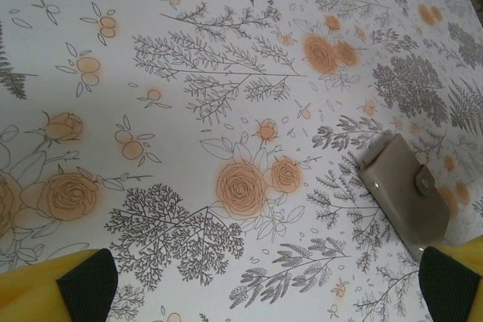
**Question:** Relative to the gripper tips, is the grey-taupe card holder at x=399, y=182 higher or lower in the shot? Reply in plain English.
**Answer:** In the shot, the grey-taupe card holder at x=399, y=182 appears higher than the gripper tips.

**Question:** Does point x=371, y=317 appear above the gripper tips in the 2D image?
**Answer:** No.

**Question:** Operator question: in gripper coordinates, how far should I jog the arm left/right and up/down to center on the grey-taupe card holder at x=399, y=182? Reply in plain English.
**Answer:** Go 128 millimetres to the right and 87 millimetres down.

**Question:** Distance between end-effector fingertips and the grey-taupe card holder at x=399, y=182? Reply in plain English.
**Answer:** roughly 239 millimetres

